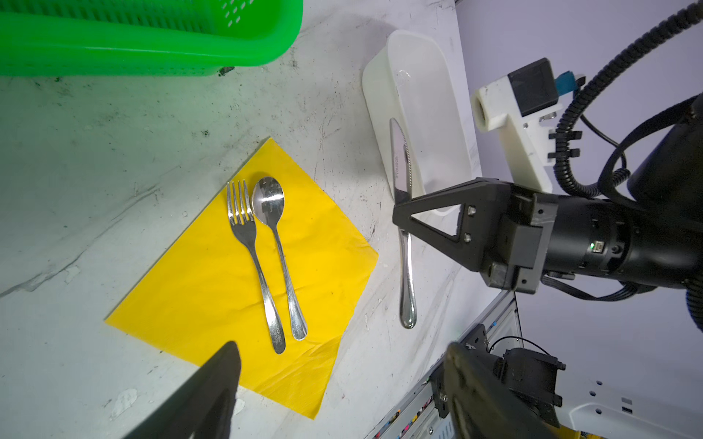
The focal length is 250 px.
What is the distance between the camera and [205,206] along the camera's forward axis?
0.224 m

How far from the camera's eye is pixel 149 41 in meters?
0.128

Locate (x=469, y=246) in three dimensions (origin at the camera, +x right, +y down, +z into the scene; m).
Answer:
(0.099, 0.022, 0.197)

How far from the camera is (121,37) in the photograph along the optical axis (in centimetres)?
12.1

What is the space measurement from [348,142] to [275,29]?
17.4cm

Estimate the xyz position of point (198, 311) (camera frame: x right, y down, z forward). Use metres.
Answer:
(-0.125, 0.076, 0.211)

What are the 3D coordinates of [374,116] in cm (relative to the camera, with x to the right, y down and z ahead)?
(4.1, -13.6, 36.0)

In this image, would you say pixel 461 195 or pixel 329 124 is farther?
pixel 329 124

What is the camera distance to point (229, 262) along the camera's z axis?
0.231 m

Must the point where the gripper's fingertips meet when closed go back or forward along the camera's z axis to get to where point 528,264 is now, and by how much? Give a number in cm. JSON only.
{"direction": "forward", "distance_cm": 7.1}

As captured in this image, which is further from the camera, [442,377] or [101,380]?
[442,377]

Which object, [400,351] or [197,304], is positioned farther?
[400,351]

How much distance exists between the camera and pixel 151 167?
202 millimetres

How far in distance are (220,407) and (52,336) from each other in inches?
6.73

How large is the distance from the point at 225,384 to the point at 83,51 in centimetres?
15.1

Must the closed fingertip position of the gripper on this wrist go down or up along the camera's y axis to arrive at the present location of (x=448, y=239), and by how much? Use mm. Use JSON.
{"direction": "up", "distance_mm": 33}

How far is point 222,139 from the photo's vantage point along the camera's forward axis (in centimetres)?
23.8

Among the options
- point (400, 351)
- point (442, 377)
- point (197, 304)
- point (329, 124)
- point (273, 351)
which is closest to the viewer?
point (197, 304)

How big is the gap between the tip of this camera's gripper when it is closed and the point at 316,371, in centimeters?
20.5

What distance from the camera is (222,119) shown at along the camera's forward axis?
0.787 feet

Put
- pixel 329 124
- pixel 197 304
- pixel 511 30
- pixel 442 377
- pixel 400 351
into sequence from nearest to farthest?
pixel 197 304 < pixel 329 124 < pixel 400 351 < pixel 442 377 < pixel 511 30

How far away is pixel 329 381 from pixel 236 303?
0.145 metres

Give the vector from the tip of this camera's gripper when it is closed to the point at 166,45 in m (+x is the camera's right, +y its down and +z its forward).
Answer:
(-0.095, -0.137, 0.039)

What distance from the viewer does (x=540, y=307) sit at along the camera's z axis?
641 millimetres

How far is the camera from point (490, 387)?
0.070 metres

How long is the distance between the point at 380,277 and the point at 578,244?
0.223 meters

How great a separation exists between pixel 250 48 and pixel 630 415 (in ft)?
1.778
